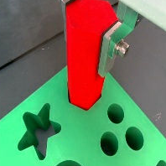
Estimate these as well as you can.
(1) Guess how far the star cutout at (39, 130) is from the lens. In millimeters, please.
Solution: 223 mm
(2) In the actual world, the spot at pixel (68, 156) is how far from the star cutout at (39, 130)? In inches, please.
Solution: 3.4 in
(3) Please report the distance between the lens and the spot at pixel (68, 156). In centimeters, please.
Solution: 15.8 cm
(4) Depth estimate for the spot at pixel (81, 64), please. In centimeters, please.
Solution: 13.0 cm
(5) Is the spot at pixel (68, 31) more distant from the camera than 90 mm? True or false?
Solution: true
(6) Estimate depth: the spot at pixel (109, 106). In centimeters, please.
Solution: 18.7 cm
